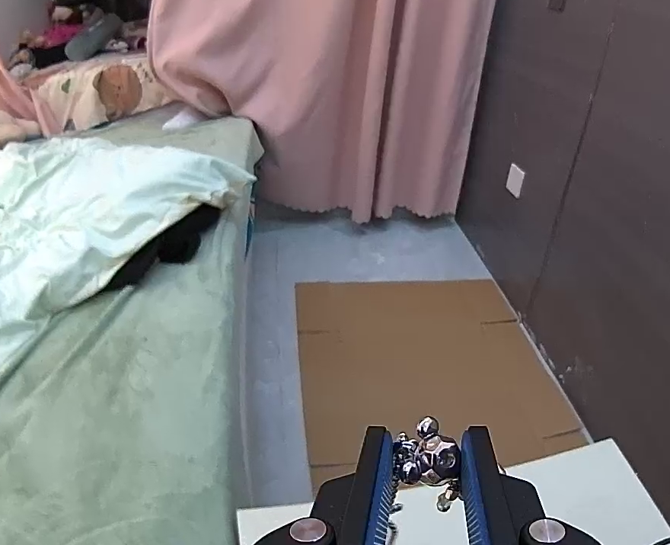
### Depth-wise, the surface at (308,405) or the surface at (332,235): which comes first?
surface at (308,405)

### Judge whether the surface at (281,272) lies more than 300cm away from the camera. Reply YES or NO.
NO

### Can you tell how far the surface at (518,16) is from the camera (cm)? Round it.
129

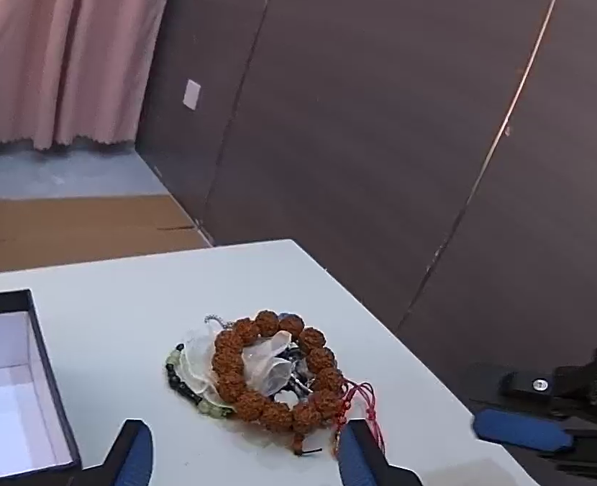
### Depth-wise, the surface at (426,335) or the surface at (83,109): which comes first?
surface at (426,335)

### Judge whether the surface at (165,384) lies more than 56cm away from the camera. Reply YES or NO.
NO

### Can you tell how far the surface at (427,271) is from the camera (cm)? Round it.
75

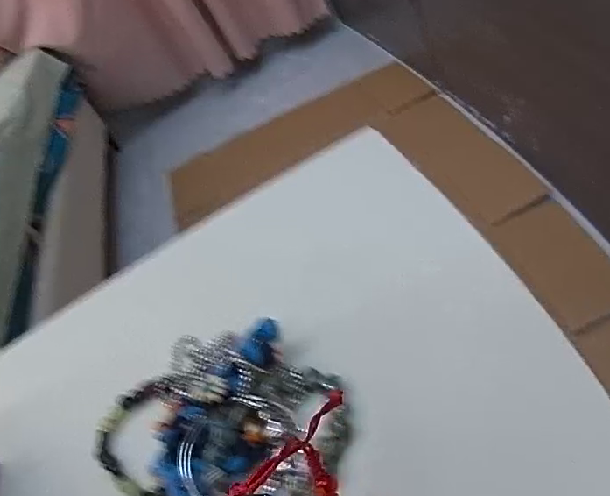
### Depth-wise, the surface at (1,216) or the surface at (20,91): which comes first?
surface at (1,216)

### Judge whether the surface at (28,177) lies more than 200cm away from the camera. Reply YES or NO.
NO

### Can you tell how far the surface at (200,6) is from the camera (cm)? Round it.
147

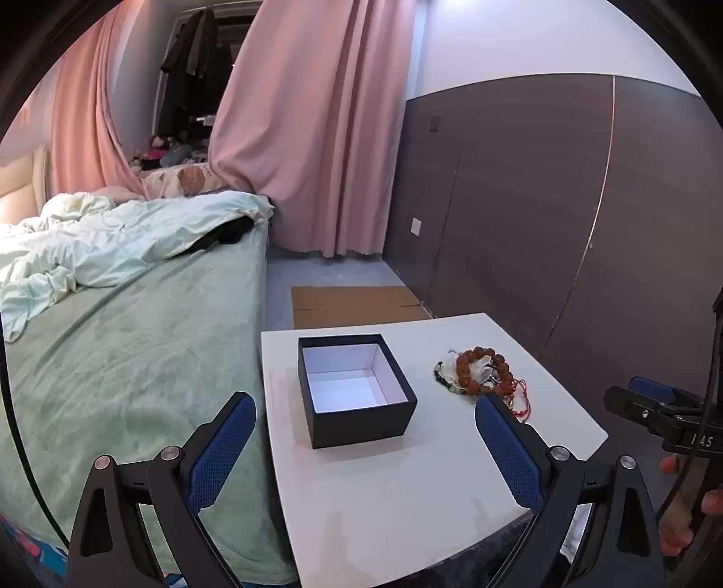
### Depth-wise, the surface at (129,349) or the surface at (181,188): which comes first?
surface at (129,349)

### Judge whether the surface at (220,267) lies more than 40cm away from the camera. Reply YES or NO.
YES

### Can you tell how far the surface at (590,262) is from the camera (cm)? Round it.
55

